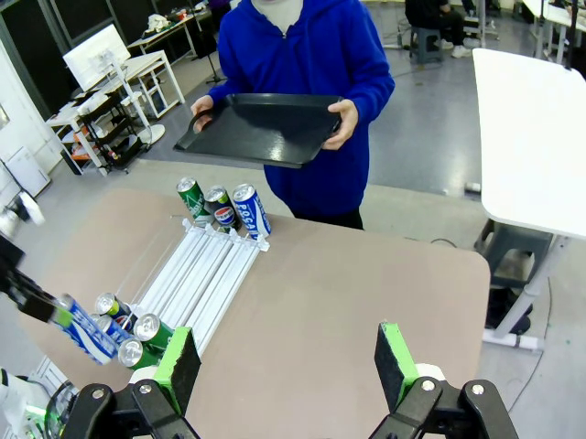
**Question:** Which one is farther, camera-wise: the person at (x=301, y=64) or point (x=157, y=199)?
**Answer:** Point (x=157, y=199), by depth.

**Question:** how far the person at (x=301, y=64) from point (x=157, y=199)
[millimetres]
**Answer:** About 584 mm, straight-line.

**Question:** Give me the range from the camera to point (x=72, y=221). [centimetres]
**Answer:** Somewhere near 254.5 cm.

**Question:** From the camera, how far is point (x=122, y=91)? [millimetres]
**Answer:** About 2894 mm from the camera.

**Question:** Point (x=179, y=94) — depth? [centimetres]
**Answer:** About 337.4 cm from the camera.

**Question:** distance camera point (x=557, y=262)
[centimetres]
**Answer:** It's 75.7 cm away.

